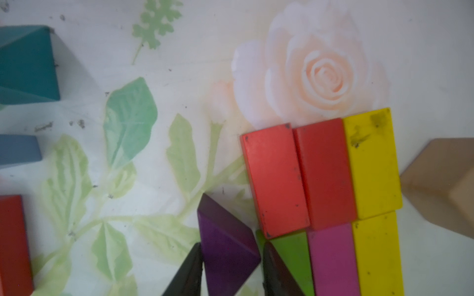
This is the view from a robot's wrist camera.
From the jaws, how far left or right is the red brick at <269, 148>?
2 cm right.
Relative to the gripper's current aim, how far over and up or down is the yellow block at <369, 130>?
8 cm right and 6 cm up.
What's the distance from my viewpoint to the yellow block at <369, 130>?
~10 cm.
Align with the purple brick at <331, 242>: left or right?
Right.
vertical offset of the red brick at <269, 148> from the tool axis in the end effector's frame?
5 cm up.
